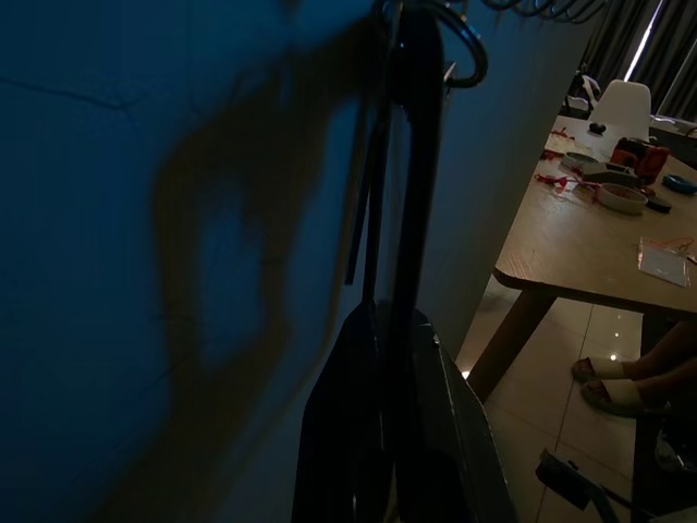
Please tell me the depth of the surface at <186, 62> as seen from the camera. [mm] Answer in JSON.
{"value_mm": 62}

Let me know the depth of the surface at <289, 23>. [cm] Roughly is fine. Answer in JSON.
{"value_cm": 7}

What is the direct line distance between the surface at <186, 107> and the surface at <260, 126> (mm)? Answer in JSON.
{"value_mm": 16}

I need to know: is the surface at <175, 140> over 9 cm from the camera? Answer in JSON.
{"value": false}

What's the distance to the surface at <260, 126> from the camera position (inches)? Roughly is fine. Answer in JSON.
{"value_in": 3}

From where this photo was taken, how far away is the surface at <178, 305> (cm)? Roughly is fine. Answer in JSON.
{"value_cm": 8}

